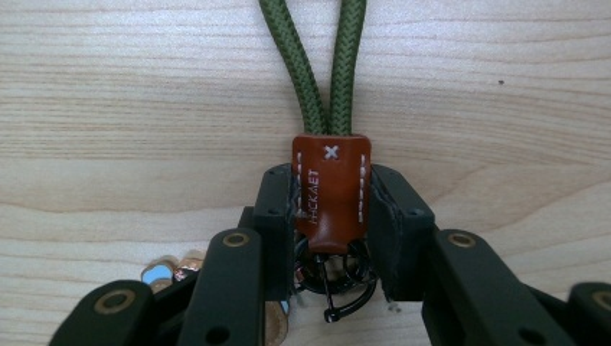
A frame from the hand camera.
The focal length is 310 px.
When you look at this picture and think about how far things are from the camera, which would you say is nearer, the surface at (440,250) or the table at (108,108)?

Pretty sure it's the surface at (440,250).

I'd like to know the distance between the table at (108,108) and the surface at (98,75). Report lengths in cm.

Best guess: 1.1 cm.

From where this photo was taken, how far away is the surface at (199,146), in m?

It's 0.106 m away.

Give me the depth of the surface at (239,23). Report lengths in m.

It's 0.096 m away.

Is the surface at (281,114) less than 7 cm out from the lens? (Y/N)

N

